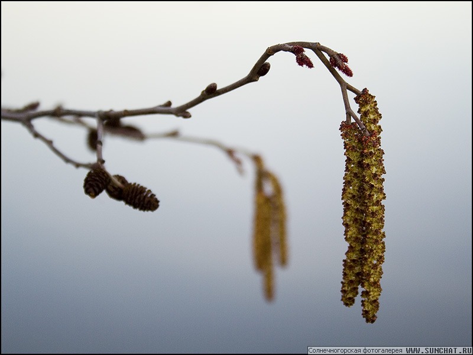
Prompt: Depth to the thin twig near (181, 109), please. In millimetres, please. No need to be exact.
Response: That's 312 mm.

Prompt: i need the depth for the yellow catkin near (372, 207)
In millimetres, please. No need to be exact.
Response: 287 mm or so.

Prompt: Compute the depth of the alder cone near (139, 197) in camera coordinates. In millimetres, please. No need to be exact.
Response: Roughly 313 mm from the viewpoint.

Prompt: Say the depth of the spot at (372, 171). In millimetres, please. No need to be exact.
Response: Roughly 285 mm.

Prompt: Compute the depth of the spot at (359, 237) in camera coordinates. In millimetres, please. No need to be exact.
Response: I'd say 291 mm.

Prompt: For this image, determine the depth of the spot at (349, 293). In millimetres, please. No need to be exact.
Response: Roughly 295 mm.

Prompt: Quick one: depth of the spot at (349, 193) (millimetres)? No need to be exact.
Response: The spot at (349, 193) sits about 287 mm away.

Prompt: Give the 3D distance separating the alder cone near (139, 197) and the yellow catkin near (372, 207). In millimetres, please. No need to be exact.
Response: Just about 79 mm.

